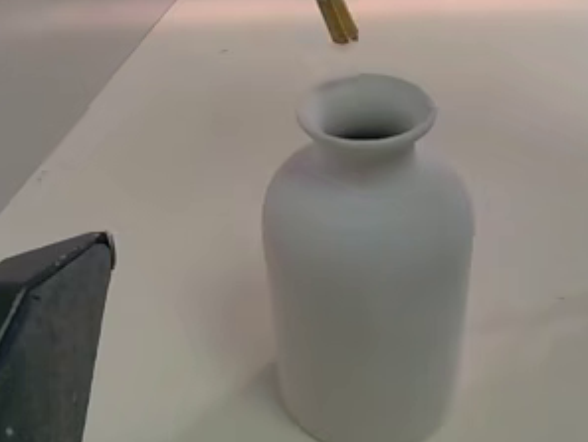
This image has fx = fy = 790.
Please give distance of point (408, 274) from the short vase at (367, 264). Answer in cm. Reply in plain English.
Around 1.7 cm.
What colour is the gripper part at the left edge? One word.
Black
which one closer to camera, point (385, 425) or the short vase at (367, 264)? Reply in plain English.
The short vase at (367, 264) is nearer the lens.
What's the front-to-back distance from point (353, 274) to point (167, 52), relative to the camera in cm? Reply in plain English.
36.8 cm farther.
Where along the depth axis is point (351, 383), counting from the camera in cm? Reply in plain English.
I'd estimate 29.0 cm.
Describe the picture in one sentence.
A pale, matte vase with a flared rim stands on a light flat surface, with a dark gripper part at the left edge and the end of a yellowish-brown object at the top.
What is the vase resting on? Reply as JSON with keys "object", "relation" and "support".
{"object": "vase", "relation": "on", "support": "pale flat surface"}
